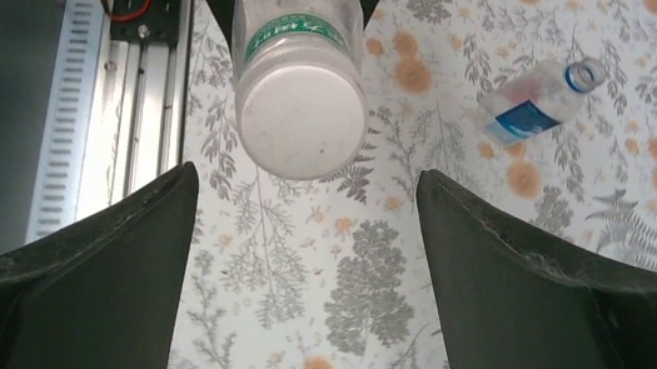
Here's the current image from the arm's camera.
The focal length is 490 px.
Input: Does a leftward nudge carry the bottle @ column 544, row 98 away from the centre or toward the centre of the image?
Output: Toward the centre.
Input: Which way would a fan aimed from the white cap @ column 300, row 101 at the bottle @ column 544, row 98 push the air, left or right as seen by the camera?
Output: Right.
